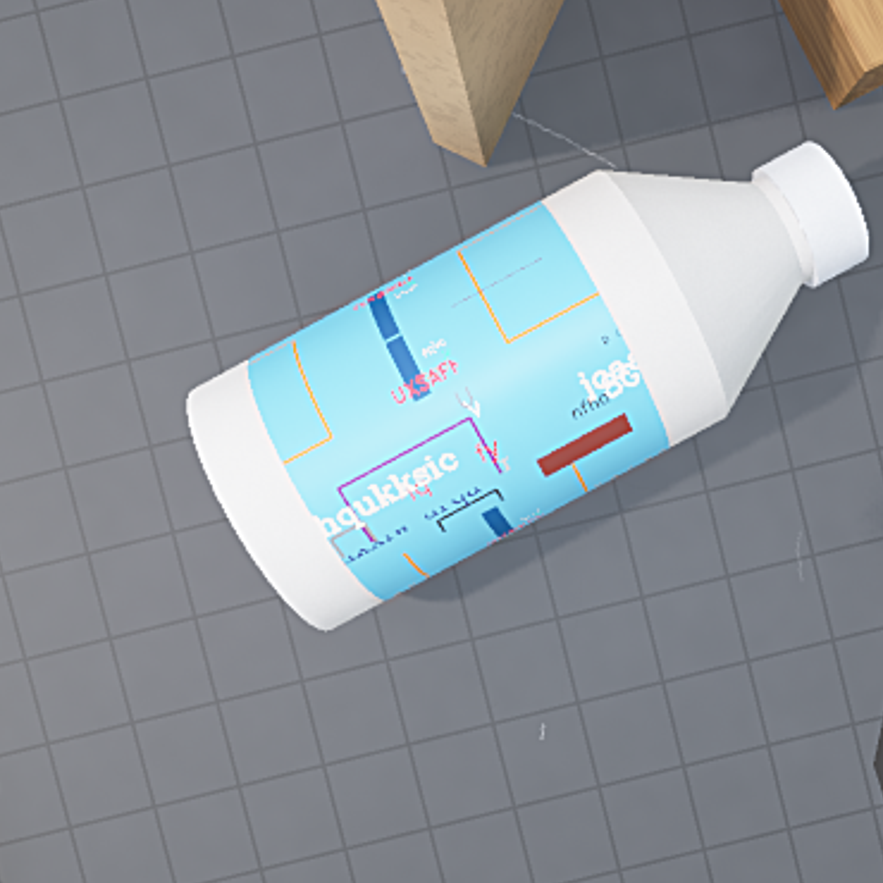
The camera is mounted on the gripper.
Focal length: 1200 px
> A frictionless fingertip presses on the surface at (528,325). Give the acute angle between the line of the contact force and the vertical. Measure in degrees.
9
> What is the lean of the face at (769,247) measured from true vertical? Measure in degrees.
56
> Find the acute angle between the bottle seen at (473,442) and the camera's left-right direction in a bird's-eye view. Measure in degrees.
28
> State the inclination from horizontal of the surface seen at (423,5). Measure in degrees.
90
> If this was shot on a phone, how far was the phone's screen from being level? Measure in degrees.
6
